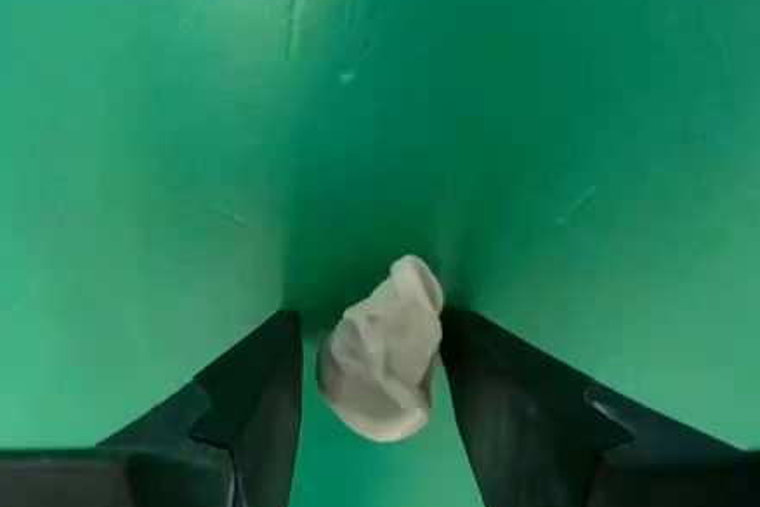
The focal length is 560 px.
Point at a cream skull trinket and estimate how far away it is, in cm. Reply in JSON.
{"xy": [382, 353], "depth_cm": 9.7}
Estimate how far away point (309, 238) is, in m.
0.105
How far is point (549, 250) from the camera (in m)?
0.103
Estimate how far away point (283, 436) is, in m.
0.083
